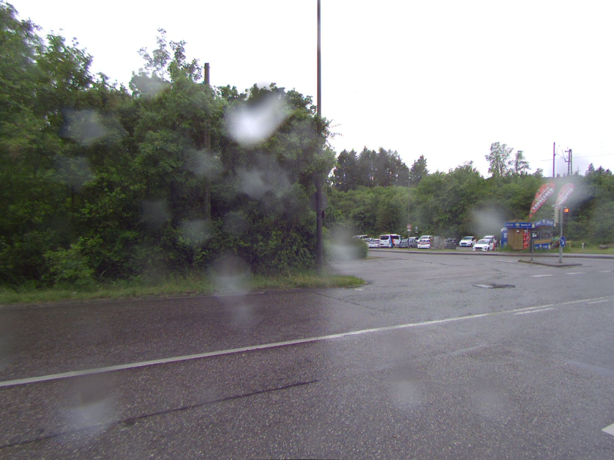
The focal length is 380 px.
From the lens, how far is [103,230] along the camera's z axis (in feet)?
30.8

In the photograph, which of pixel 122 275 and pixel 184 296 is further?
pixel 122 275

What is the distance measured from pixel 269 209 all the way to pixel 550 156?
230ft

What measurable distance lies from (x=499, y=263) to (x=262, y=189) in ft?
48.3

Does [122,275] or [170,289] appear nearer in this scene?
[170,289]

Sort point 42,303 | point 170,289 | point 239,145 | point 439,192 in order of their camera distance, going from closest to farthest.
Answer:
point 42,303 < point 170,289 < point 239,145 < point 439,192

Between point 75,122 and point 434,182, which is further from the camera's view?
point 434,182

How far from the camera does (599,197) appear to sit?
180 feet

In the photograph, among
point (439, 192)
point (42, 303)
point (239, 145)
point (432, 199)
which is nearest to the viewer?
point (42, 303)

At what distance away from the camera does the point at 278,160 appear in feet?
36.9

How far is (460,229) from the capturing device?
61355 mm

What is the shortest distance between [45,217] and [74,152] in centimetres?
168

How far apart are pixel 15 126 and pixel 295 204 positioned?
6.98 m

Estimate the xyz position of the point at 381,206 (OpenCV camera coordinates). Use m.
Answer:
(14.57, -4.43, 73.85)

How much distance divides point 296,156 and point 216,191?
2601 millimetres

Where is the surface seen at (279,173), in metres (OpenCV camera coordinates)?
(-0.82, -1.66, 11.49)

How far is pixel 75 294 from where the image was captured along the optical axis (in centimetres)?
767

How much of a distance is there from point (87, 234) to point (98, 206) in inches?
48.6

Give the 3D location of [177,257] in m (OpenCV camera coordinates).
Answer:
(-3.63, 0.74, 10.55)

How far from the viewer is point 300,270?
1154 cm

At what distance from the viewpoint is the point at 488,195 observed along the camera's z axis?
6562 centimetres

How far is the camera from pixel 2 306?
6.79 m

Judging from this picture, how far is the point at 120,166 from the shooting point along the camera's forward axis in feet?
31.1
